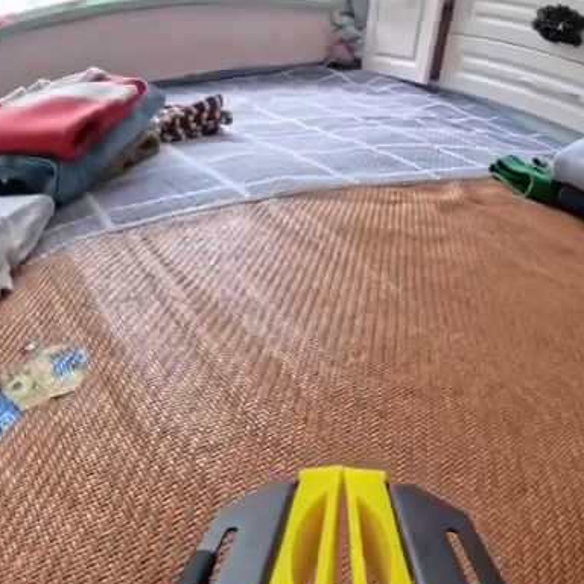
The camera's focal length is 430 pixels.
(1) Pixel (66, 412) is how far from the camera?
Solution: 415 millimetres
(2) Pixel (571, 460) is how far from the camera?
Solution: 368 millimetres
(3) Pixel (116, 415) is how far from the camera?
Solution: 410 millimetres
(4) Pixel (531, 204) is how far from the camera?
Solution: 1160 millimetres
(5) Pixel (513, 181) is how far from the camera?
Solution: 1253 millimetres
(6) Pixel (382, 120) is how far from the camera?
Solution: 1983 millimetres
